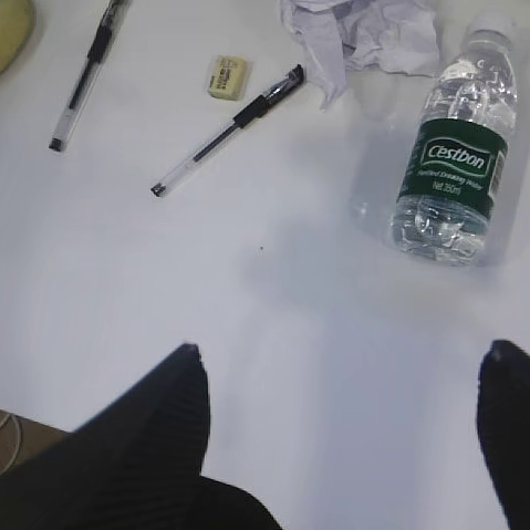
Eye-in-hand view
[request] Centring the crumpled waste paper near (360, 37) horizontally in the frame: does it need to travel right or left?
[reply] Left.
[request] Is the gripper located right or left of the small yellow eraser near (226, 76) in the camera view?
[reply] Right.
